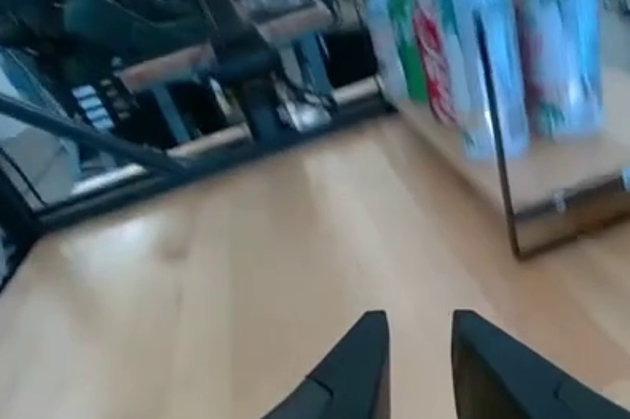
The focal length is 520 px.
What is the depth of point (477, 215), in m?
0.45
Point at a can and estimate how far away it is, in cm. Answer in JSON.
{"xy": [555, 120], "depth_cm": 42.3}
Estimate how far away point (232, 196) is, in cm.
63.2
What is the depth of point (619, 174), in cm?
36.9
